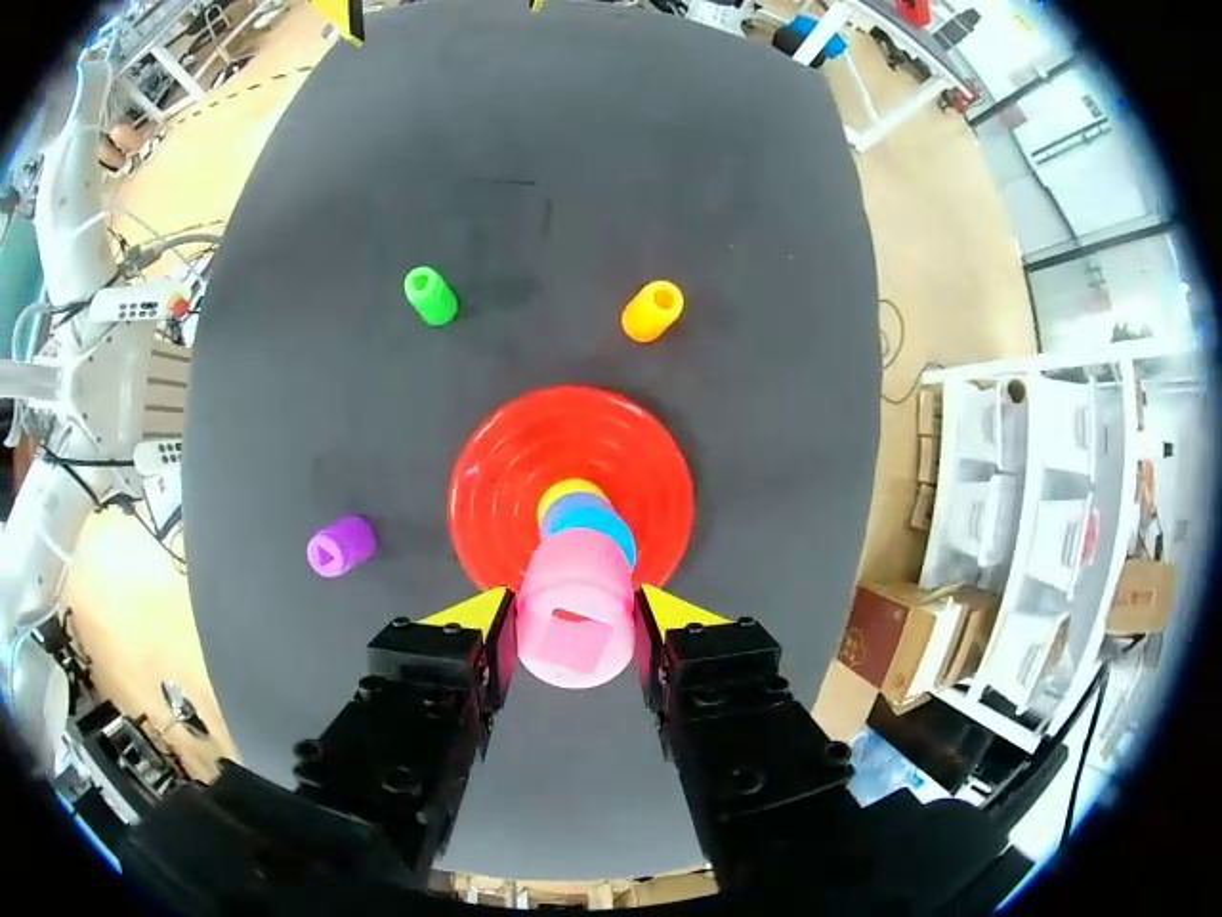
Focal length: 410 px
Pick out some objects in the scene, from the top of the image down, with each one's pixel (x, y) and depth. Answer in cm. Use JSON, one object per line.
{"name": "green plastic cylinder", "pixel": [426, 291], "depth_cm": 22.2}
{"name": "orange plastic cylinder", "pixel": [653, 310], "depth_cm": 23.9}
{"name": "cardboard box", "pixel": [928, 404], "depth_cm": 112.1}
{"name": "red plate", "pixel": [537, 440], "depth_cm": 26.3}
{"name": "cardboard box", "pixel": [928, 447], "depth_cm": 112.0}
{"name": "cardboard box", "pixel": [925, 501], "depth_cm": 112.1}
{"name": "purple plastic cylinder", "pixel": [350, 541], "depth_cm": 23.5}
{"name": "cardboard box", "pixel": [842, 705], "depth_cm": 115.6}

